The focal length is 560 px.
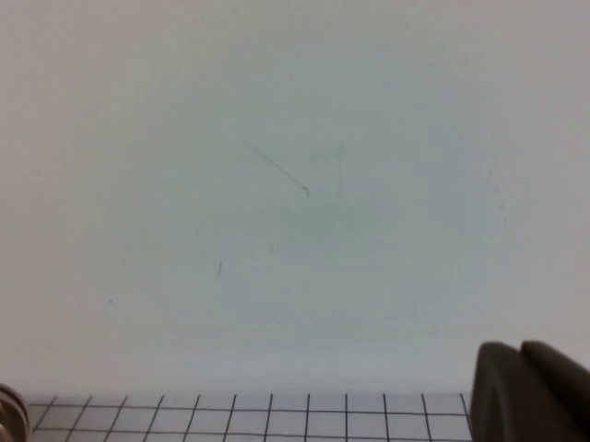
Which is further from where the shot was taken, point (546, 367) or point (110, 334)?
point (110, 334)

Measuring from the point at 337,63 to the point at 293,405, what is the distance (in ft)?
1.393

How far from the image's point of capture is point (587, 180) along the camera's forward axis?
1.943 feet

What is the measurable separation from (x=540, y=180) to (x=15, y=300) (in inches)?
24.58

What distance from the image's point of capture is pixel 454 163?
1.939 feet

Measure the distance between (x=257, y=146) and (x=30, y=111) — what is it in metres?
0.243

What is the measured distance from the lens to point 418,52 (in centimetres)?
54.5

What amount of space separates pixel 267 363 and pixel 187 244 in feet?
0.626

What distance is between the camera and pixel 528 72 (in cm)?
54.8

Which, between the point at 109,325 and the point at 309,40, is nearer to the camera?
the point at 309,40

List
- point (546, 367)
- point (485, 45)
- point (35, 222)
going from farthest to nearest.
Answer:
point (35, 222) → point (485, 45) → point (546, 367)

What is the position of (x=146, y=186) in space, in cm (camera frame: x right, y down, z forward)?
(-16.3, -5.2, 62.1)

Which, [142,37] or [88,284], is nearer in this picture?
[142,37]

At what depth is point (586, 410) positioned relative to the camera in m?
0.090

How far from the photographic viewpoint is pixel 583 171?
23.17 inches

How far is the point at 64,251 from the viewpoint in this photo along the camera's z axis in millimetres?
659

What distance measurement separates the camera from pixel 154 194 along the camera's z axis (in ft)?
2.048

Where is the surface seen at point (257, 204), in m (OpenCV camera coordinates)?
(-0.040, -0.031, 0.621)

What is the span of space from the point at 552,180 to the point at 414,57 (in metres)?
0.199

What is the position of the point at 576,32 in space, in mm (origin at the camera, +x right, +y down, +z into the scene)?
(266, -189, 530)

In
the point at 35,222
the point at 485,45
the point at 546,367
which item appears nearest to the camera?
the point at 546,367

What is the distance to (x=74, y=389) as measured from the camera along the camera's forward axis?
0.744 m

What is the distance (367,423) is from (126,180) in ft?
1.334
